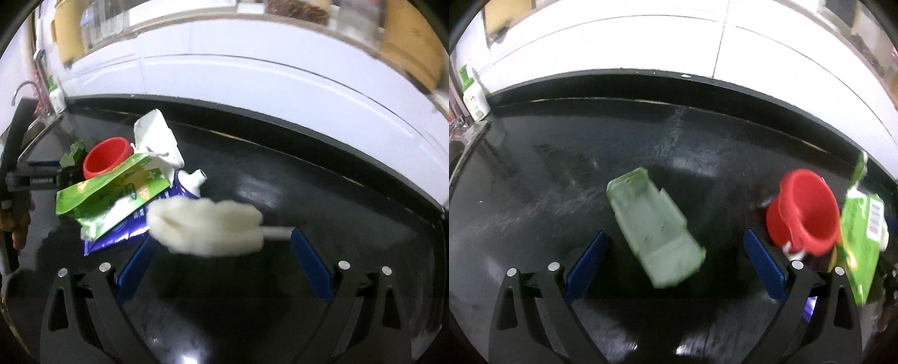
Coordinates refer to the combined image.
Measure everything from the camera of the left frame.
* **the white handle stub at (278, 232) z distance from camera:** 0.15 metres.
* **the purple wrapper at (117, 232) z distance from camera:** 0.13 metres.
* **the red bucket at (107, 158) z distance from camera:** 0.18 metres.
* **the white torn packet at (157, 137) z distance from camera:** 0.14 metres.
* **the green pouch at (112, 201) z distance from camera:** 0.13 metres.
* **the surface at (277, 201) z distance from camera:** 0.18 metres.
